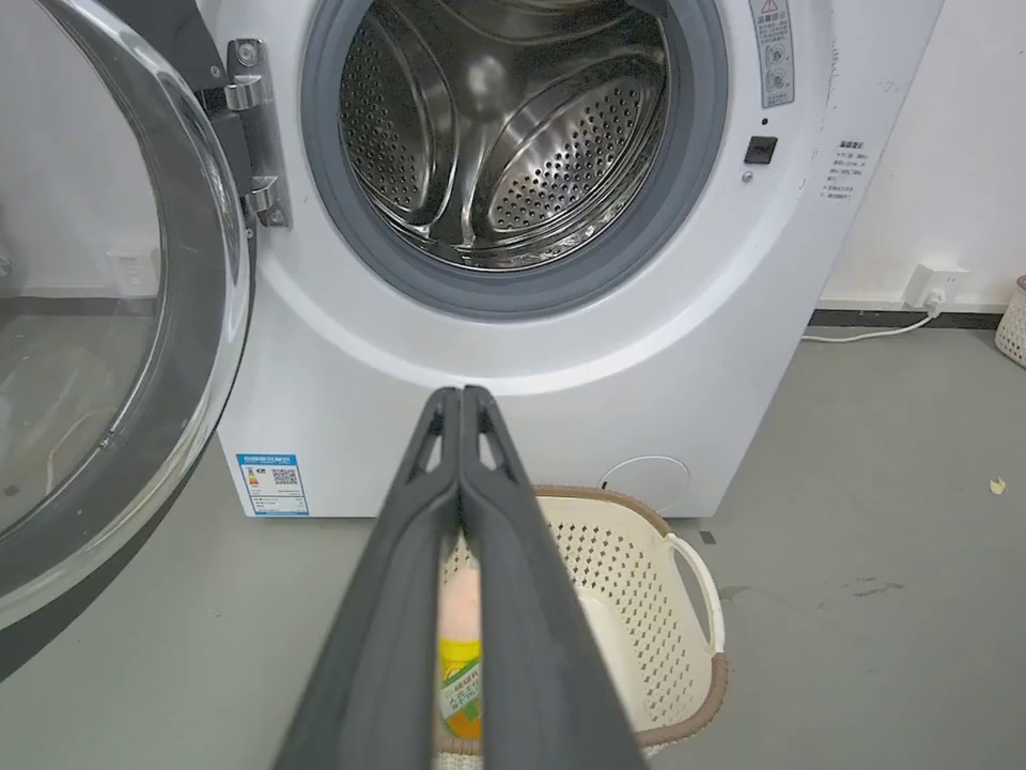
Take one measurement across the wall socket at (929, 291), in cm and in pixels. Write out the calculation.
Real size ≈ 11.0 cm
Opposite edges: (920, 308), (948, 260)
Size in pixels = √((948 − 920)² + (308 − 260)²) = 56 px
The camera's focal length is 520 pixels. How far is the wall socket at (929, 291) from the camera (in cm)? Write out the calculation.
Depth = focal length × real size ÷ size in pixels = 520 × 11.0 ÷ 56 = 102.1 cm
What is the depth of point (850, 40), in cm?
35.8
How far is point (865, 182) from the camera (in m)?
0.418
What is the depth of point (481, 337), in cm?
52.2
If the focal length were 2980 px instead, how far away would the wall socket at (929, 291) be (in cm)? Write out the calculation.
Depth = focal length × real size ÷ size in pixels = 2980 × 11.0 ÷ 56 = 585.4 cm
